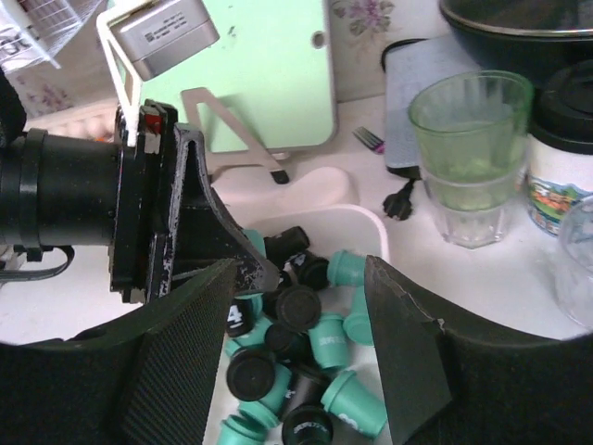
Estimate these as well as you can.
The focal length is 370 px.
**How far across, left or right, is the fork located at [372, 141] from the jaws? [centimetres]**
right by 10.1 centimetres

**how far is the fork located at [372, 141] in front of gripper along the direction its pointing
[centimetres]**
30.8 centimetres

